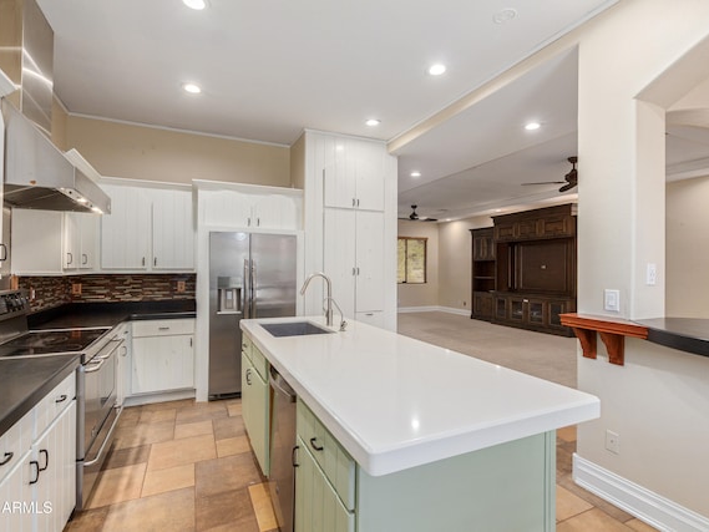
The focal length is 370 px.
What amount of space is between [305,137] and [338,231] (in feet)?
3.63

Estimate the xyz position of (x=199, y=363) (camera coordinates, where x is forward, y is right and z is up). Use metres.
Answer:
(3.74, -1.55, -0.98)

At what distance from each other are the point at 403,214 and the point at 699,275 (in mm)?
6277

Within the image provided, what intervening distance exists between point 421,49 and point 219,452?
3.24 meters

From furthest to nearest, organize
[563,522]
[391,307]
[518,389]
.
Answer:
[391,307]
[563,522]
[518,389]

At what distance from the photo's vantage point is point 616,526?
1.91 m

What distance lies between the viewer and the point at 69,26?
2433 mm

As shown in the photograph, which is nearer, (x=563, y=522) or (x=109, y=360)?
(x=563, y=522)

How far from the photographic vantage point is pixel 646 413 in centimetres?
196

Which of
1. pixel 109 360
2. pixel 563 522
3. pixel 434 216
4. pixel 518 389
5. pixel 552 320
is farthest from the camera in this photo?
pixel 434 216

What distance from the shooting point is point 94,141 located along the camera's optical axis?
3939 millimetres

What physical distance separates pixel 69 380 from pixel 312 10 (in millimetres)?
2429

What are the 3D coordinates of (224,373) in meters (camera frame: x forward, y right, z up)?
(3.77, -1.31, -1.09)

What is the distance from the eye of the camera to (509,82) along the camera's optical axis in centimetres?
281

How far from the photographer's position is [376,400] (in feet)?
3.95

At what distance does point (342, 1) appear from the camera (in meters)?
2.16

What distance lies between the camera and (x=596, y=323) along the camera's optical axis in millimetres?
2059

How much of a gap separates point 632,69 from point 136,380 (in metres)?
4.47

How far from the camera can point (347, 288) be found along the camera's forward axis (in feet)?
14.2

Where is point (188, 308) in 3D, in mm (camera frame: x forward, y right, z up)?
(4107, -1823, -468)

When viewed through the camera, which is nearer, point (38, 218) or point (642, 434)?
point (642, 434)

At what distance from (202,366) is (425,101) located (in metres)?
3.37

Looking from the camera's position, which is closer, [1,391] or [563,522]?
[1,391]
